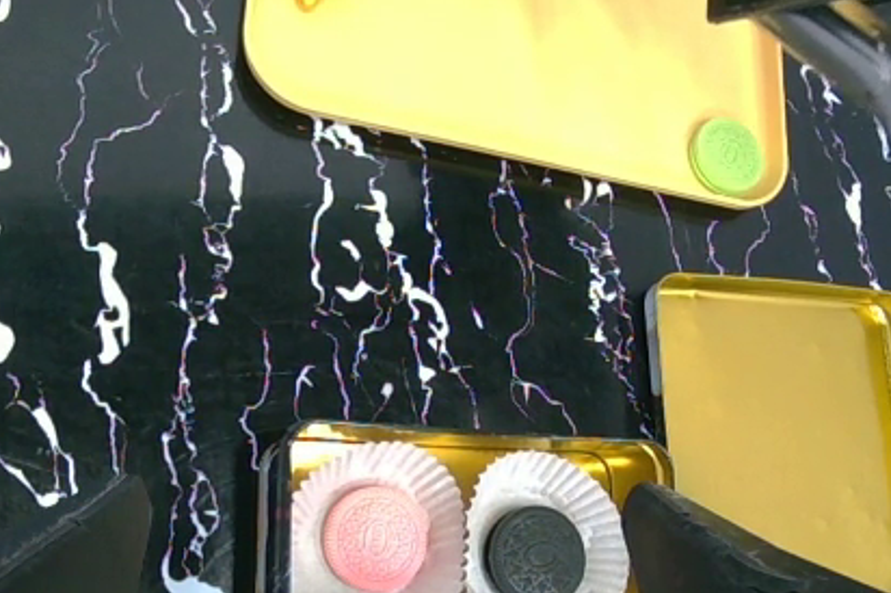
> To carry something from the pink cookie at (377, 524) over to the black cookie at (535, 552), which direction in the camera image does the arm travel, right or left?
right
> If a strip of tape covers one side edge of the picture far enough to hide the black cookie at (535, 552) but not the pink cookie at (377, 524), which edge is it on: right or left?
right
